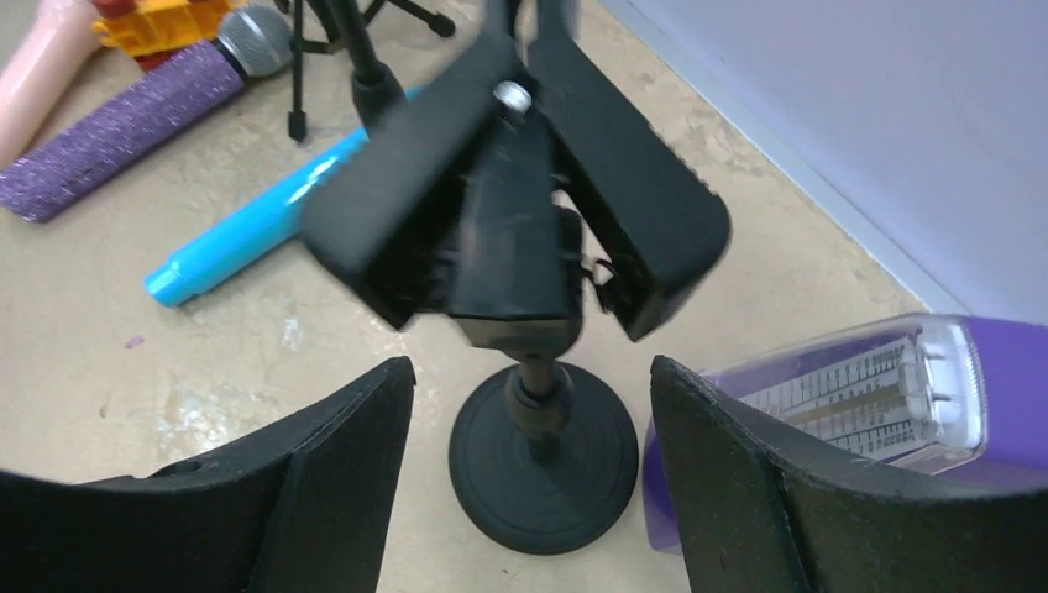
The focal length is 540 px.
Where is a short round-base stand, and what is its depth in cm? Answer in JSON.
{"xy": [544, 457], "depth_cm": 29.7}
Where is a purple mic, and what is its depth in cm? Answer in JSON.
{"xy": [198, 79], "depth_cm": 40.1}
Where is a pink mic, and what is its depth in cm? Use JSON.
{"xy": [59, 43], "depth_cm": 42.4}
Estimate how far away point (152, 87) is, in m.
0.392
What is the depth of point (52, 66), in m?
0.421
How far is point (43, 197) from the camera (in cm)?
37.4
